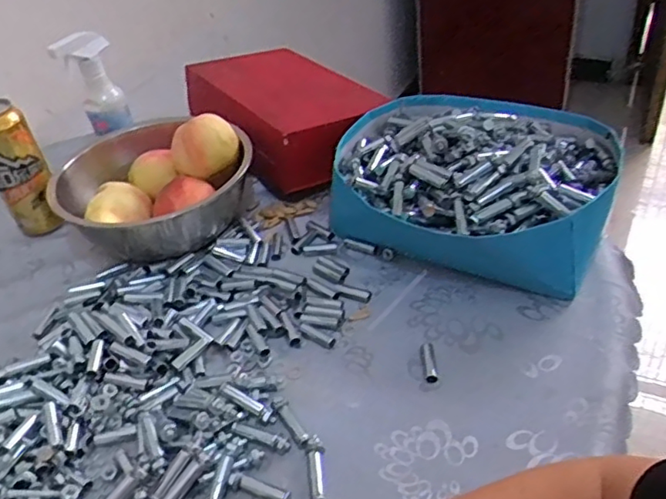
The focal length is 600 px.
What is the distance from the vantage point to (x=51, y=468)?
0.492 m

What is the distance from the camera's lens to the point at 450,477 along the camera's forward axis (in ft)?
1.518

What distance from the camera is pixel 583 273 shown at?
1.972 ft

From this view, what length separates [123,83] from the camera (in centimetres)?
123.3

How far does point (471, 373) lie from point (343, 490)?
0.516 ft

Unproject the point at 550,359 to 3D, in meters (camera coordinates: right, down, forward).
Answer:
(0.196, 0.099, 0.536)

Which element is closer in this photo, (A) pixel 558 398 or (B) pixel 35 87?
(A) pixel 558 398

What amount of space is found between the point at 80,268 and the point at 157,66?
26.46 inches

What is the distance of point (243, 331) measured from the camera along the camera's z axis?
59.4cm

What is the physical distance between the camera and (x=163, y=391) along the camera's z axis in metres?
0.547

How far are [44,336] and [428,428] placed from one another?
0.405 metres

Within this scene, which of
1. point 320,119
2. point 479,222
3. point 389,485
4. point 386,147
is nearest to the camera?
point 389,485

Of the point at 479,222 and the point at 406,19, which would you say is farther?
the point at 406,19

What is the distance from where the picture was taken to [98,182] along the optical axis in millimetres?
736

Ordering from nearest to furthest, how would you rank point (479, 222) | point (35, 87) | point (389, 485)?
point (389, 485)
point (479, 222)
point (35, 87)

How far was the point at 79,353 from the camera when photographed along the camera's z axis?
0.555m

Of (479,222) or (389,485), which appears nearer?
(389,485)

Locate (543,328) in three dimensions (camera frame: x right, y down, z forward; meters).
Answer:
(0.201, 0.076, 0.569)

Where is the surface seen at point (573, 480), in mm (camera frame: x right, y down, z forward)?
(151, 145, 374)

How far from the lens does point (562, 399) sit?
1.658 feet

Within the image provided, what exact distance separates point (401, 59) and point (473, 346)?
2034mm

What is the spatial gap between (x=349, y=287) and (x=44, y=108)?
0.686m

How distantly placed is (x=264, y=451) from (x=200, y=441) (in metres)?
0.052
